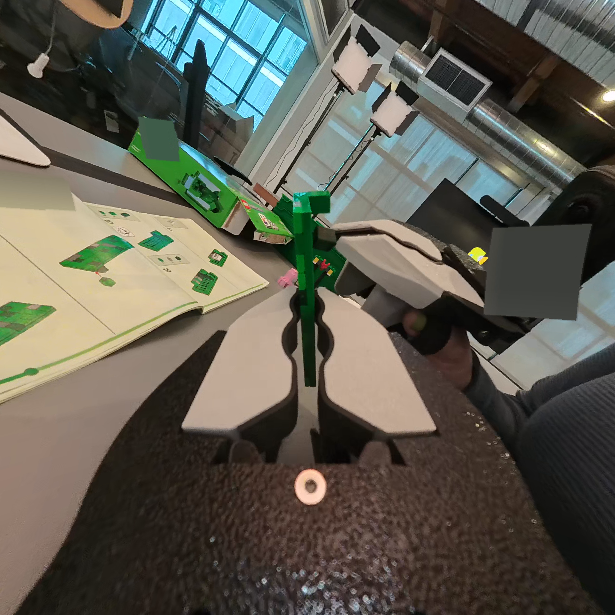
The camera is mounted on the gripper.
Is the surface at (407, 139) more distant from the camera than 2 m? Write 1 for yes and 0 for no.
1

Of the two, the surface at (66, 535) and the surface at (419, 186), which one is farther back? Tell me briefly.
The surface at (419, 186).

Compute the depth of the surface at (300, 89) in camera coordinates. Tell me briefly.
I'd say 3.78 m.

How far into the scene is the surface at (477, 413), counting from the camera? Tell me briefly.
About 0.07 m.

